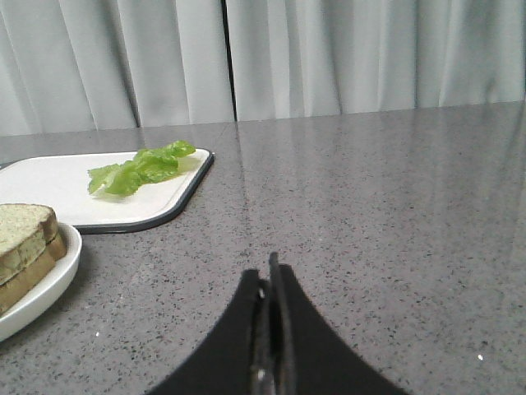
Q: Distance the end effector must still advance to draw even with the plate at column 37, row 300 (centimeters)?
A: 12.4 cm
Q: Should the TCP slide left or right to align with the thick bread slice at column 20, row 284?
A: left
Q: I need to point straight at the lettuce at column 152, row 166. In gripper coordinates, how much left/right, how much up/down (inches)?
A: 5.5 in to the left and 3.1 in down
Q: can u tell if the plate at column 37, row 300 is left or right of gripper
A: left
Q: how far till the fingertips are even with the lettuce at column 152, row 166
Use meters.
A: 0.377 m
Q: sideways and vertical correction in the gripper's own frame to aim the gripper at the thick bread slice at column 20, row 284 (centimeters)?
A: 17.8 cm to the left and 9.9 cm down
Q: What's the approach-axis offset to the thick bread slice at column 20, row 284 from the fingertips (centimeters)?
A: 15.4 cm
